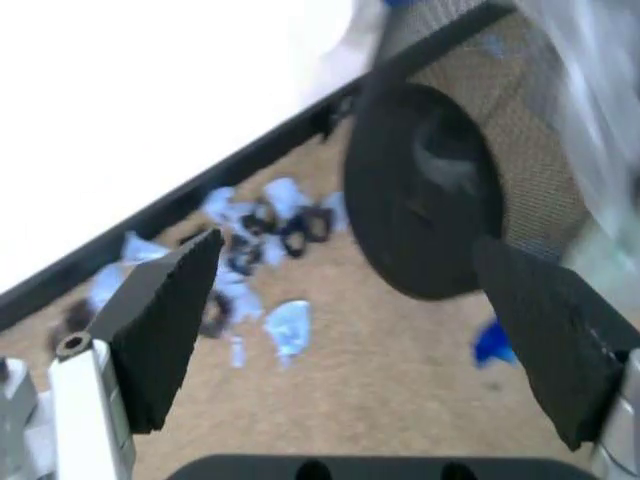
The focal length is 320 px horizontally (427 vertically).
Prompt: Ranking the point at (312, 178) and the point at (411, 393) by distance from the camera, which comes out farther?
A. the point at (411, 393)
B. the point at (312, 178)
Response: B. the point at (312, 178)

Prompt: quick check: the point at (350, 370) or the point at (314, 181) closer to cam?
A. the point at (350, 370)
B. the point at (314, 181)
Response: A. the point at (350, 370)

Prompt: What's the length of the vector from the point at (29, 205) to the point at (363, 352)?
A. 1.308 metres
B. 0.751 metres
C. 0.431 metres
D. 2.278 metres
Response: C. 0.431 metres

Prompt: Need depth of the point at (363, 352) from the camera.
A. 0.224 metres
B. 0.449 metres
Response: B. 0.449 metres

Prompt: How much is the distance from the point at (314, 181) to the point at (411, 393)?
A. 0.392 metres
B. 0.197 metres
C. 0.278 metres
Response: C. 0.278 metres

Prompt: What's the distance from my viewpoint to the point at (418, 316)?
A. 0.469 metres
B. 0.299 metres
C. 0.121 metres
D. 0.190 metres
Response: A. 0.469 metres

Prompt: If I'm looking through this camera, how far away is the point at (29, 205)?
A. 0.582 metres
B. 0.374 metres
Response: B. 0.374 metres

